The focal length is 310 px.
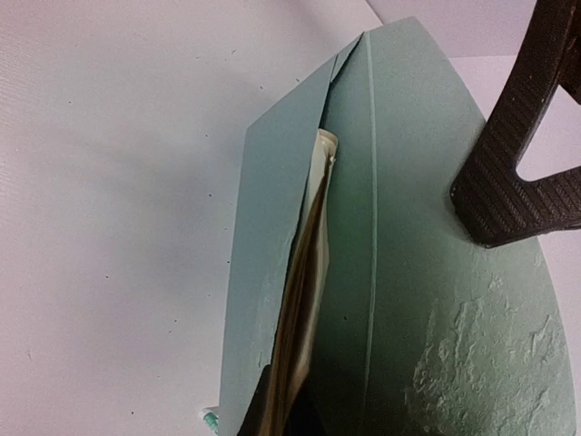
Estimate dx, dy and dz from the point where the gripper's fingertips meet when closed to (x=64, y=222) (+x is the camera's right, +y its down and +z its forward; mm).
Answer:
(-207, -49, 153)

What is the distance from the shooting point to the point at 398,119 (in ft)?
0.26

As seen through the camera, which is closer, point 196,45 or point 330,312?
point 330,312

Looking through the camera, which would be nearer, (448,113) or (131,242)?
(448,113)

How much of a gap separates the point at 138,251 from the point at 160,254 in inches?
1.05

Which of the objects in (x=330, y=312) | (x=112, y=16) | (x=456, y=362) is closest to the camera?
(x=456, y=362)

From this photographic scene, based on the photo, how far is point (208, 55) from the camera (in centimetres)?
32.5

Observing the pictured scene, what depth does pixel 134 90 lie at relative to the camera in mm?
275

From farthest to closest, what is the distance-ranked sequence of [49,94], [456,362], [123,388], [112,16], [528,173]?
[528,173] > [123,388] > [112,16] > [49,94] > [456,362]

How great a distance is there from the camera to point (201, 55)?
0.32 meters

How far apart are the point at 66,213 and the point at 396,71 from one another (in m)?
0.29

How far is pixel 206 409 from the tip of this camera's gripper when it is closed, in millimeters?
399

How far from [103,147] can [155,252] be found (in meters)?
0.12

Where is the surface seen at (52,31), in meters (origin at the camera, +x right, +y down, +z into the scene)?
(-0.218, -0.176, 0.200)

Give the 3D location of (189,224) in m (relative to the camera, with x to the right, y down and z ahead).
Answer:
(-0.108, 0.007, 0.347)

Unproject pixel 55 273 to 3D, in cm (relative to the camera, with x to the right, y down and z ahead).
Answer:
(-22.1, 5.4, 24.4)

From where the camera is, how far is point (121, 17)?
0.24 m

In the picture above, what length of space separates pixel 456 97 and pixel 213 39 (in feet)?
1.12

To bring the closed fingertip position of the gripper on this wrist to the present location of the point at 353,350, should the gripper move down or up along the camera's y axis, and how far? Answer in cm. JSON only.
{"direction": "up", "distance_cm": 1.9}

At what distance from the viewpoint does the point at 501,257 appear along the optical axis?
55mm

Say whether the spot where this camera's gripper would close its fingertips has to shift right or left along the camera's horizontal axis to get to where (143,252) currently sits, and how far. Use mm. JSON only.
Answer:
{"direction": "left", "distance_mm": 149}

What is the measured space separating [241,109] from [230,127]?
2.9 centimetres

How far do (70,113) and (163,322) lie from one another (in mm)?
252

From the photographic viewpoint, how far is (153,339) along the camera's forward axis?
330 millimetres

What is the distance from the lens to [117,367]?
298mm

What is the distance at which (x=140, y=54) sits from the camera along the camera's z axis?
10.62 inches

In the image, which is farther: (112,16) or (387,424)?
(112,16)
